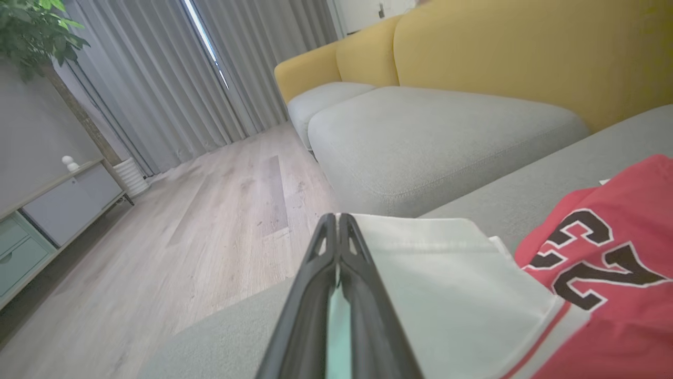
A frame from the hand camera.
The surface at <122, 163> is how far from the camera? Measured from the camera, the surface at <122, 163> is 2.47 meters away.
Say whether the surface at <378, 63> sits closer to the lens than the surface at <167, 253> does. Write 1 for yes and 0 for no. 0
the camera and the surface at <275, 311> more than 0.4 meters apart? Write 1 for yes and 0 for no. 0
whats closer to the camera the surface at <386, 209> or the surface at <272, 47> Of the surface at <386, 209> and the surface at <272, 47>, the lower depth value goes to the surface at <386, 209>.
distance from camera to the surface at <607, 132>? The distance between the lens and the surface at <607, 132> is 0.43 meters.
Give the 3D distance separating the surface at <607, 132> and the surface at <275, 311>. Straight-line distance, the surface at <607, 132> to the surface at <275, 311>: 0.62 meters.
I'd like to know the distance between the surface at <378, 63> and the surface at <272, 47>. distance from the surface at <378, 63> to the surface at <272, 47> is roughly 1.98 meters
